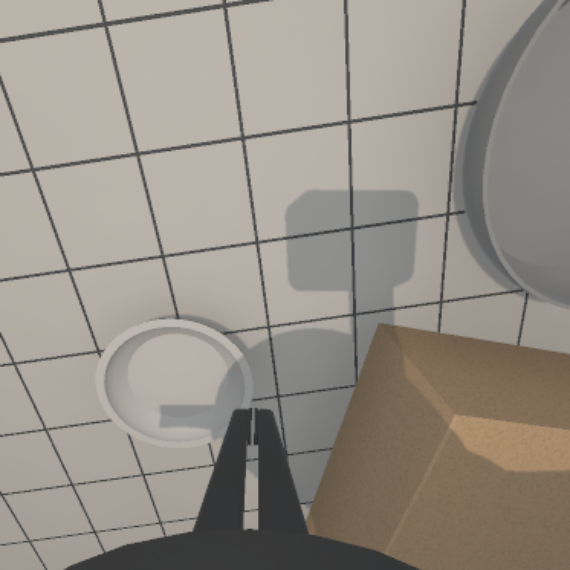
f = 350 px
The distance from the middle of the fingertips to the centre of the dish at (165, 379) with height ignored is 3.4cm.
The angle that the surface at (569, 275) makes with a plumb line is 38°.
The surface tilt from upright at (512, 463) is 90°.
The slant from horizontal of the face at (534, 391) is 90°.
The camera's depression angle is 69°.
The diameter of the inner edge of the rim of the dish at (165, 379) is 6.2cm.
